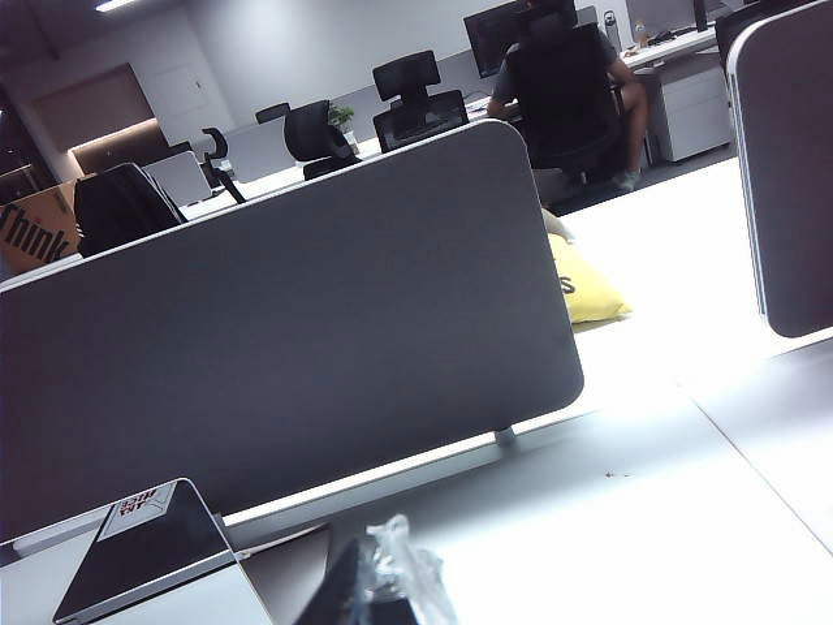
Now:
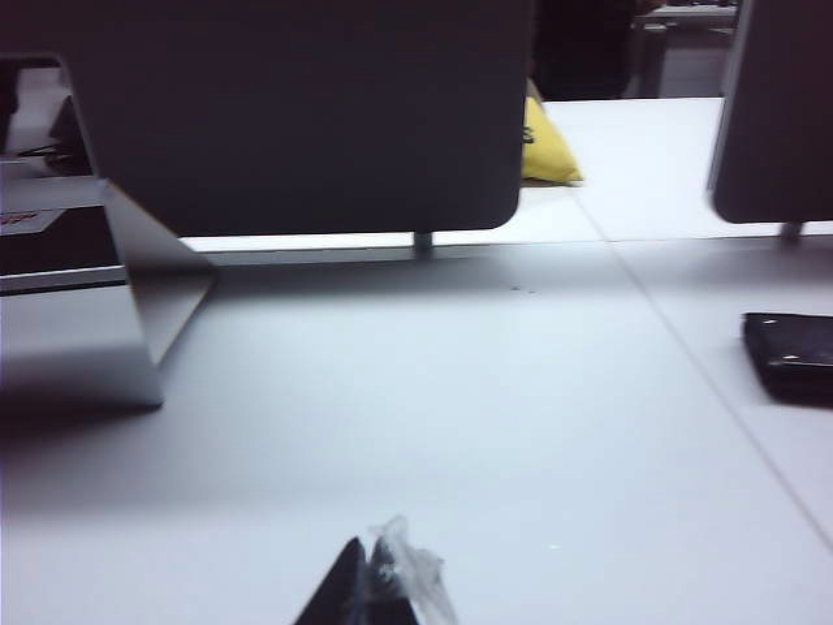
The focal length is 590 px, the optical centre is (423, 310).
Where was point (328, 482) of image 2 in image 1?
out of view
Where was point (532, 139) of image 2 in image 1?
[573, 288]
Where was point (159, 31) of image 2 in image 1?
[237, 342]
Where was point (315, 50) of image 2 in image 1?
[367, 315]
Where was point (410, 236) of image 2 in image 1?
[491, 434]
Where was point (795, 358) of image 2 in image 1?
out of view
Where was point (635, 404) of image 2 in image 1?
[766, 604]
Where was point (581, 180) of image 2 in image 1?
[630, 311]
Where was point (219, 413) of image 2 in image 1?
out of view
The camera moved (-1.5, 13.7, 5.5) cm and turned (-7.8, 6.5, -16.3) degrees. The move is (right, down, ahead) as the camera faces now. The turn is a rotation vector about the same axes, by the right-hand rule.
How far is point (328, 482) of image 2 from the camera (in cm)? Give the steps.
In image 1: out of view, so can't triangulate
Depth ≈ 35.9 cm
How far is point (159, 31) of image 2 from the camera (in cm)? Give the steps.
In image 1: (237, 342)
Lens distortion: small
With the camera's turn undone = (237, 342) rotated by (7.8, -6.5, 16.3) degrees = (169, 196)
Parallax in y = 196 - 31 = 165 px
Pixels from centre = 196 - 310 = -114 px
Depth = (focal length * move down - pixels from centre * move ahead) / parallax = (590 * 13.7 - (-114) * 5.5) / 165 = (8083 - (-627)) / 165 = 8710 / 165 = 52.8 cm
